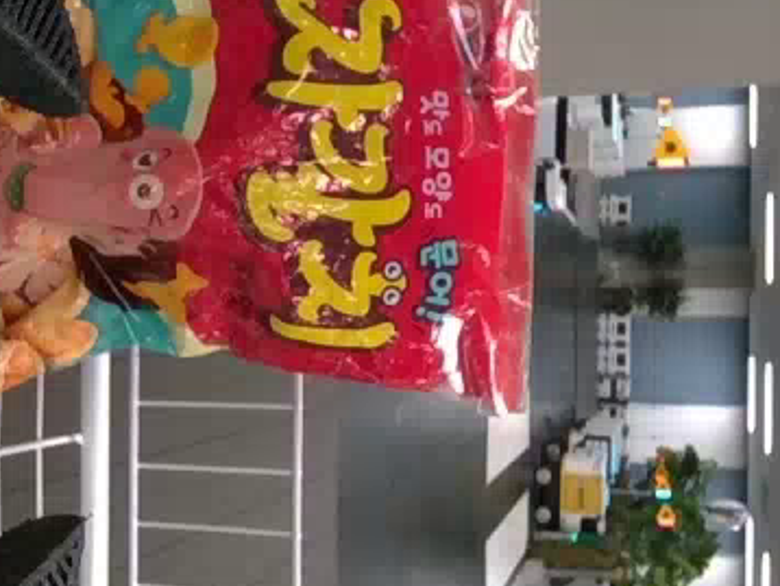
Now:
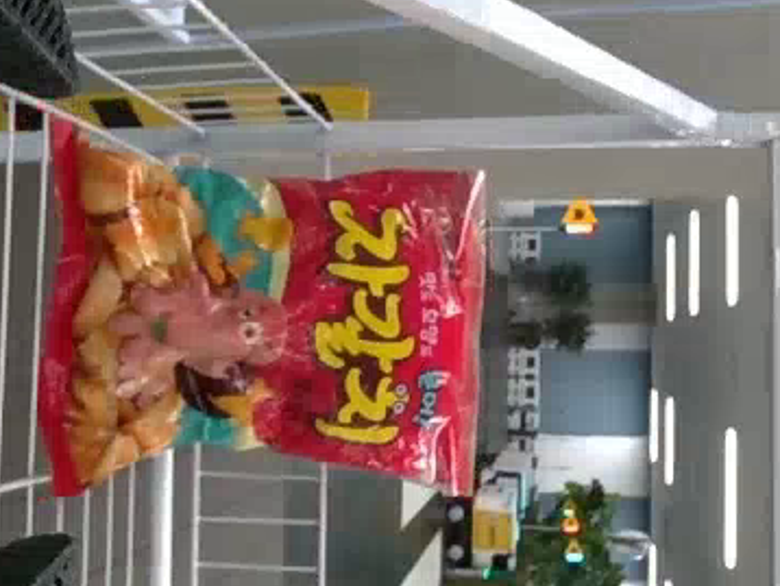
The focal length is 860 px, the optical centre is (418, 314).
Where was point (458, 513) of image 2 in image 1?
[546, 475]
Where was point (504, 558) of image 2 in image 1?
[593, 522]
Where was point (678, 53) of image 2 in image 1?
out of view
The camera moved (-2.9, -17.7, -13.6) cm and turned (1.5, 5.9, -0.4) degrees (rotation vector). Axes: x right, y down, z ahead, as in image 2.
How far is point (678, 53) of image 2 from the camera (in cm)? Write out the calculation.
Same point in image 1: out of view, so can't triangulate
Estimated depth ≈ 145.1 cm
